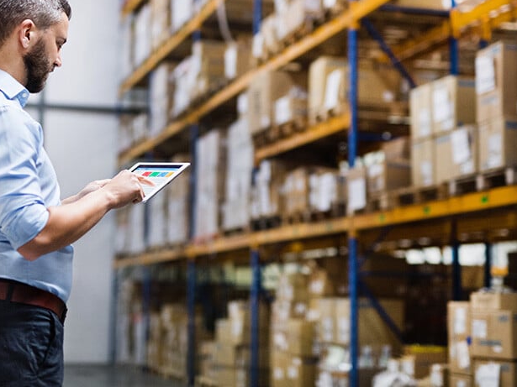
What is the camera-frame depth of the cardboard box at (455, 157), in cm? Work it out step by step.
Edge pixels: (456, 128), (456, 178)
True span across the view ≈ 30.4 cm
Span in the image = 178 − 128 = 50 px
Focal length ≈ 1000 px
Distance = focal length × true span ÷ span in the image = 1000 × 30.4 ÷ 50 = 608.0 cm
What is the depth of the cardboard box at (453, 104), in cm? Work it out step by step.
Edge pixels: (450, 75), (450, 130)
True span across the view ≈ 34.5 cm
Span in the image = 130 − 75 = 55 px
Distance = focal length × true span ÷ span in the image = 1000 × 34.5 ÷ 55 = 627.3 cm
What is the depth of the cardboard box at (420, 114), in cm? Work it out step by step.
Edge pixels: (420, 85), (421, 138)
True span across the view ≈ 34.8 cm
Span in the image = √((421 − 420)² + (138 − 85)²) = 53 px
Distance = focal length × true span ÷ span in the image = 1000 × 34.8 ÷ 53 = 656.6 cm
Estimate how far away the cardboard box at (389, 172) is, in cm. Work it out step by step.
Edge pixels: (365, 171), (410, 171)
True span across the view ≈ 30.8 cm
Span in the image = 410 − 365 = 45 px
Distance = focal length × true span ÷ span in the image = 1000 × 30.8 ÷ 45 = 684.4 cm
